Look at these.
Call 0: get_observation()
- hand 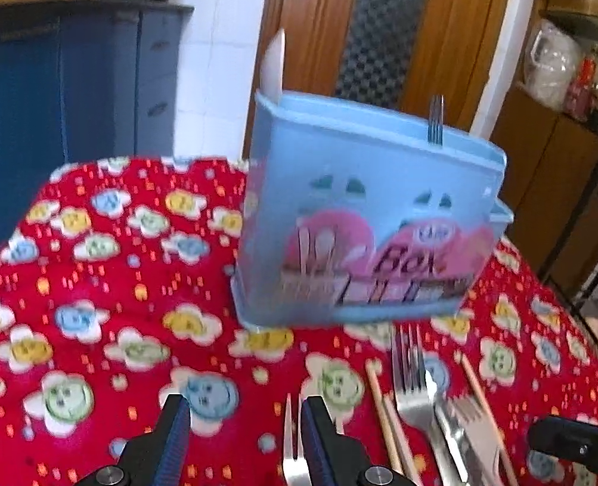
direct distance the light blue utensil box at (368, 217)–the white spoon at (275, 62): 9.7 cm
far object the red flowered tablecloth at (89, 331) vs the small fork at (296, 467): The red flowered tablecloth
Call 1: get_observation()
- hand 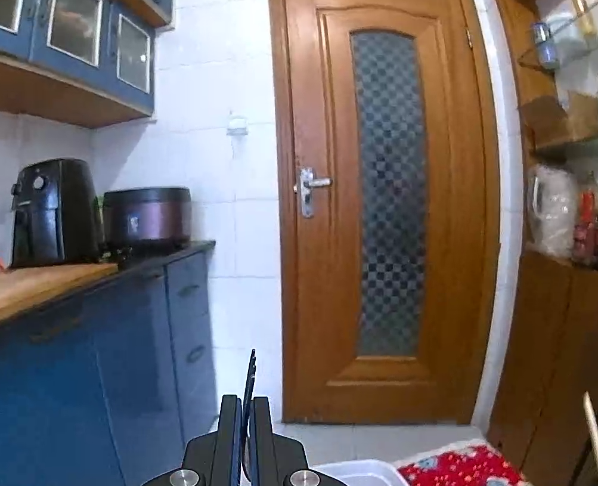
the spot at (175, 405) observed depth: 102.7 cm
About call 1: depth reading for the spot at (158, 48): 133.5 cm
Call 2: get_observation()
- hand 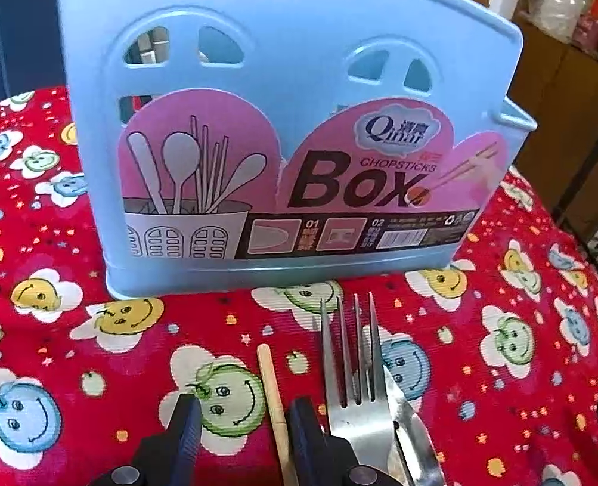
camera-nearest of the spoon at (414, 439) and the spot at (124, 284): The spoon at (414, 439)
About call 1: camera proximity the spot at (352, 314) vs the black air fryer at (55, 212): The black air fryer at (55, 212)
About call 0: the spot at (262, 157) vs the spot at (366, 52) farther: The spot at (366, 52)
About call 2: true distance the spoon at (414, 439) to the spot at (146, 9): 16.2 cm
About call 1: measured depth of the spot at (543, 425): 87.6 cm
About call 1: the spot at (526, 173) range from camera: 115.9 cm
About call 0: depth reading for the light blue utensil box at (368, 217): 19.8 cm
